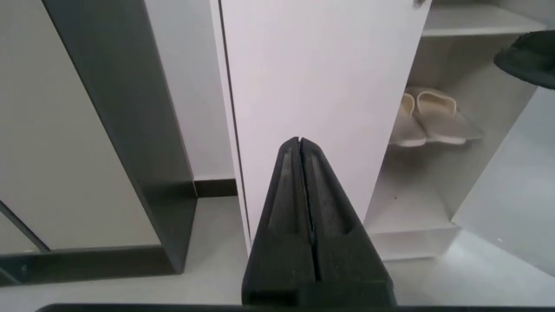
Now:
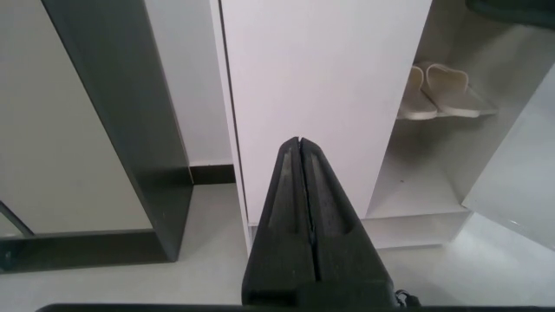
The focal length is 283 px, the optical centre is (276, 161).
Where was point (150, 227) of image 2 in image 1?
[157, 242]
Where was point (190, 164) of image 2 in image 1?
[194, 178]
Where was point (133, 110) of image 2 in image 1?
[144, 136]
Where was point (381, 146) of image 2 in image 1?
[374, 172]
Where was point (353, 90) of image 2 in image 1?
[348, 124]
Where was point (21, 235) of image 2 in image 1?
[38, 250]
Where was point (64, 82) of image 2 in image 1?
[86, 119]
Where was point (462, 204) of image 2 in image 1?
[452, 221]
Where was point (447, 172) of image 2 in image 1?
[438, 189]
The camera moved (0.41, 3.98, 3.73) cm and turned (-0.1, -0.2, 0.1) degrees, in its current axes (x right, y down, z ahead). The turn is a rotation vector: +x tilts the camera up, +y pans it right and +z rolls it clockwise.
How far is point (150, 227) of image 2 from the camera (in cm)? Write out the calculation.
Match in image 1: (157, 242)
Lens distortion: small
Corrected for the turn = (157, 242) rotated by (0.1, 0.2, -0.1) degrees = (158, 242)
Parallax in y = 242 − 227 = 15 px
Pixels from centre = 242 − 161 = 81 px
Depth = (focal length × move down − pixels from centre × move ahead) / parallax = (283 × 3.98 − 81 × 3.73) / 15 = (1126.34 − 302.13) / 15 = 824.21 / 15 = 54.9 cm
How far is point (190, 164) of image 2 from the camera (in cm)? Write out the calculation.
Match in image 1: (194, 178)
Lens distortion: small
Corrected for the turn = (194, 178) rotated by (0.1, 0.2, -0.1) degrees = (195, 178)
Parallax in y = 178 − 164 = 14 px
Pixels from centre = 178 − 161 = 17 px
Depth = (focal length × move down − pixels from centre × move ahead) / parallax = (283 × 3.98 − 17 × 3.73) / 14 = (1126.34 − 63.41) / 14 = 1062.93 / 14 = 75.9 cm
